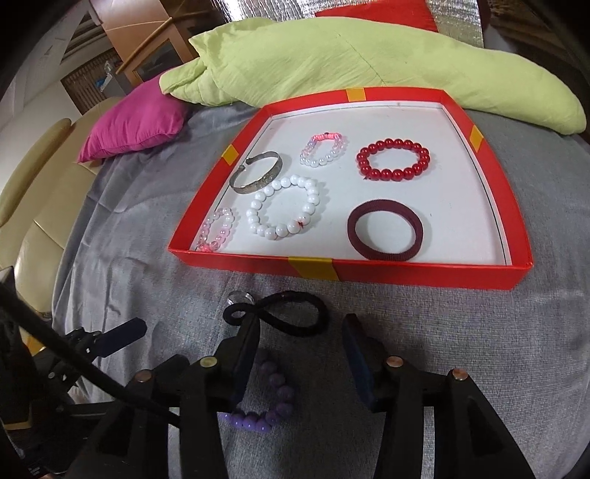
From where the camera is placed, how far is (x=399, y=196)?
0.155 meters

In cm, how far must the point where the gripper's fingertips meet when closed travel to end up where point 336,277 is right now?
3.4

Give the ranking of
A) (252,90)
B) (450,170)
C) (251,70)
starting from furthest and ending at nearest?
(252,90) → (251,70) → (450,170)

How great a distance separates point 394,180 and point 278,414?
18.4 centimetres

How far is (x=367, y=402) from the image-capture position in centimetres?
6.9

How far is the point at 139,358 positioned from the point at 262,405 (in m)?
0.138

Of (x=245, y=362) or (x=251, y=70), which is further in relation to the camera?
(x=251, y=70)

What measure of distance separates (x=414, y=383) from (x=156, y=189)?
43.9 centimetres

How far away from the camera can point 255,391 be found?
12.2 cm

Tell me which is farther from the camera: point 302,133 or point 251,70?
point 251,70

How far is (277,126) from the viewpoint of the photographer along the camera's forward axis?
289 mm

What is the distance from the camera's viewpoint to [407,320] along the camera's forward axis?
115 mm

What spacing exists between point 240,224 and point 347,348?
0.468 feet

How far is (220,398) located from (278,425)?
0.064 metres

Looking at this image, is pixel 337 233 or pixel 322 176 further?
pixel 322 176

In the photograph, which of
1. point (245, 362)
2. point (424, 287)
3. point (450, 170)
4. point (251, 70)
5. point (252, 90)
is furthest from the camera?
point (252, 90)

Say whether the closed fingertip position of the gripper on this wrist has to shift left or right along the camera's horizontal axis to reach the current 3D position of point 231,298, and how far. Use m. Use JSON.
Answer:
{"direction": "left", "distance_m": 0.052}

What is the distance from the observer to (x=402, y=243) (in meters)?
0.135

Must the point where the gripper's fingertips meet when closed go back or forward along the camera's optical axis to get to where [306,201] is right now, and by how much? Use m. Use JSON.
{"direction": "forward", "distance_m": 0.055}

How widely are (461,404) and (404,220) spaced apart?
0.398 ft

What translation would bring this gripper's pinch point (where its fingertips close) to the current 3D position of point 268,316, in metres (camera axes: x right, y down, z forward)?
(-0.020, -0.001, 0.009)

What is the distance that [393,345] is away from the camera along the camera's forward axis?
0.111m

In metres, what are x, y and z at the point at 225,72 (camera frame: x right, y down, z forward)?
(-0.128, -0.330, 0.281)

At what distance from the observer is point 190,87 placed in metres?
0.337

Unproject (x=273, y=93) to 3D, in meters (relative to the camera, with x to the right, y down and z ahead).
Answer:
(-0.043, -0.285, 0.311)

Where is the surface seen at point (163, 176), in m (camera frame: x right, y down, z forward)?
(-0.262, -0.162, 0.363)

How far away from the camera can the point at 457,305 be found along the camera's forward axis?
10.7 cm
